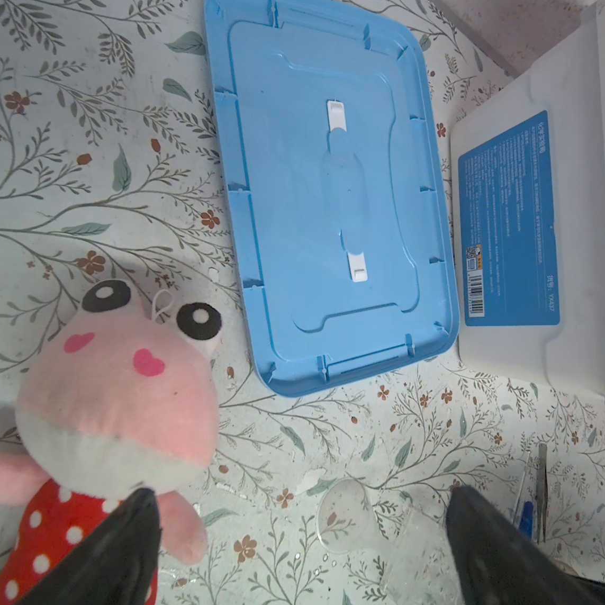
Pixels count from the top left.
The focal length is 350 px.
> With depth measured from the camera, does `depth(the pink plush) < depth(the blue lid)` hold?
yes
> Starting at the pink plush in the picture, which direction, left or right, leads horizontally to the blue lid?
right
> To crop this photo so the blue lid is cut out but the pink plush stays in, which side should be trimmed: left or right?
right
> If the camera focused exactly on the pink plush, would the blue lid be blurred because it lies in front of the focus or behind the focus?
behind the focus
